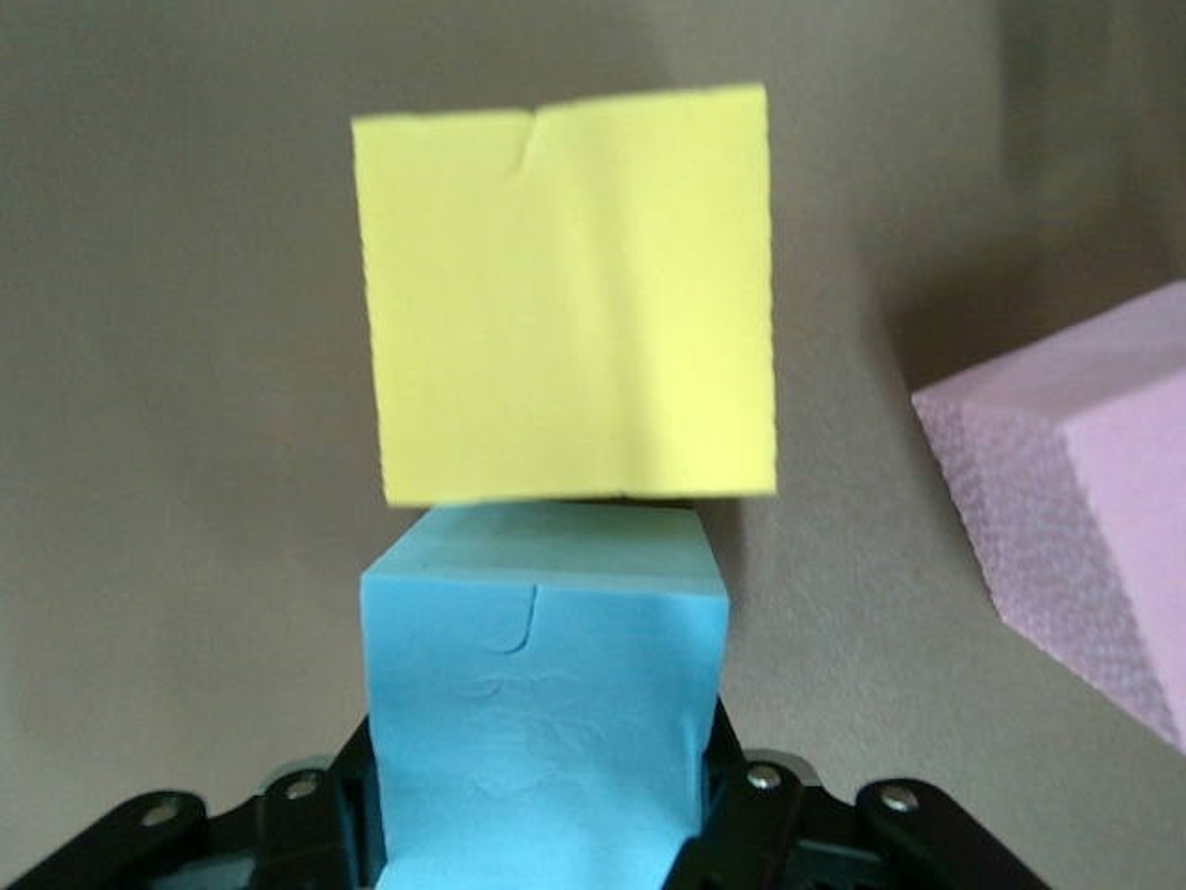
Q1. If I push the purple block @ (1060, 434) from its left side, will it move away from the centre or toward the centre of the photo?
A1. away from the centre

Q2. If you number the objects in this photo along a horizontal line so that the purple block @ (1060, 434) gets a smaller number than the yellow block @ (566, 258), do you start counting from the left or right?
A2. right

